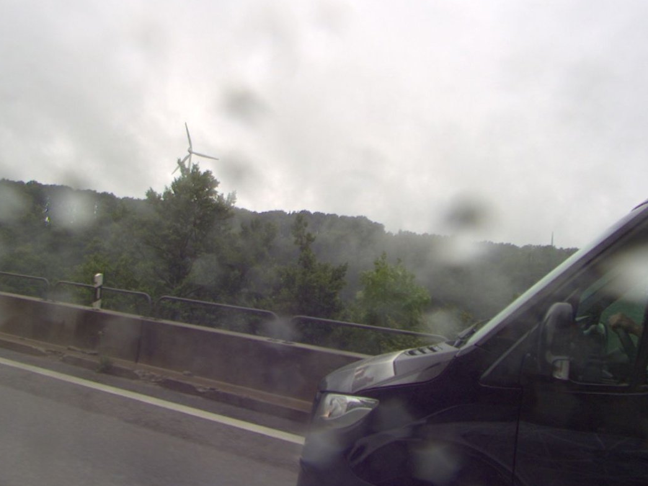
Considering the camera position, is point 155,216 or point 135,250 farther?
point 135,250

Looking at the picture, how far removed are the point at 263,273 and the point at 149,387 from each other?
439 inches

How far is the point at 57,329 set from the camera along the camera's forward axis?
410 inches

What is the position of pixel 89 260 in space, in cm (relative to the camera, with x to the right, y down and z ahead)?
(-838, 58, 2115)

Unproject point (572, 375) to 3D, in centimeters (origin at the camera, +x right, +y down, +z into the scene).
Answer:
(100, 52, 256)

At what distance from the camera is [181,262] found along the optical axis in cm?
1984

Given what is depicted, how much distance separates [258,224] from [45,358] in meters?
12.0

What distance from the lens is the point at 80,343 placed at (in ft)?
33.3

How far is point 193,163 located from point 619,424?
20803 mm

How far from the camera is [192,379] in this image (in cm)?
880

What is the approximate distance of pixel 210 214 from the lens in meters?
20.5

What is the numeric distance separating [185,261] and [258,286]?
2.97 meters

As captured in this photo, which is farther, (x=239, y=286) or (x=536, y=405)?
(x=239, y=286)

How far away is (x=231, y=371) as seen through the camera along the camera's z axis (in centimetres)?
874

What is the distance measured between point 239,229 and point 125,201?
13.8ft

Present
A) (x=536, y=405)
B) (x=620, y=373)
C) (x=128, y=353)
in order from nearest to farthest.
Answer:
1. (x=620, y=373)
2. (x=536, y=405)
3. (x=128, y=353)

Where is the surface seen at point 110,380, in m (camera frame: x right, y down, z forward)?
(-3.15, 1.94, 8.59)

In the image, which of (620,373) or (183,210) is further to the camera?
(183,210)

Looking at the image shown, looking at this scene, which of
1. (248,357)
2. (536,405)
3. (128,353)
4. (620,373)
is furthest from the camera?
(128,353)

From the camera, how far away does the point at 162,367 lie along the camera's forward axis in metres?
9.34

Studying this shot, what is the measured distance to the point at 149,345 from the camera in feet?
31.2

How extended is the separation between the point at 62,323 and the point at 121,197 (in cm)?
1082

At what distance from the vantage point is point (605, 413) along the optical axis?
2.46 metres
